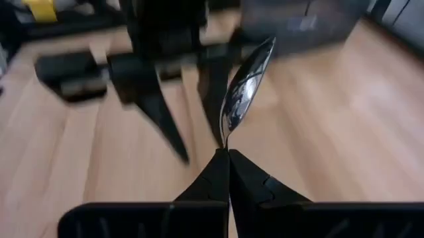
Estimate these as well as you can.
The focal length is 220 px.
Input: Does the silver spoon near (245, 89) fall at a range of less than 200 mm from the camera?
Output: Yes
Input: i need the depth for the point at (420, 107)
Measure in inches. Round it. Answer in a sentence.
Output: From the lens, the point at (420, 107) is about 11 in away.
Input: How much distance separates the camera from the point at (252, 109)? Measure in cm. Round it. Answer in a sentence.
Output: Relative to the camera, the point at (252, 109) sits at a depth of 31 cm.
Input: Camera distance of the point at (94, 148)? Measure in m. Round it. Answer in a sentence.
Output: The camera sees the point at (94, 148) at a depth of 0.28 m.
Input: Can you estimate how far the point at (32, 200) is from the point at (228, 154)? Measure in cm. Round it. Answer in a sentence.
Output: Going straight from the point at (228, 154) to the point at (32, 200) covers 26 cm.
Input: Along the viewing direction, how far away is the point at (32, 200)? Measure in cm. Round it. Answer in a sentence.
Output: The point at (32, 200) has a depth from the camera of 24 cm.
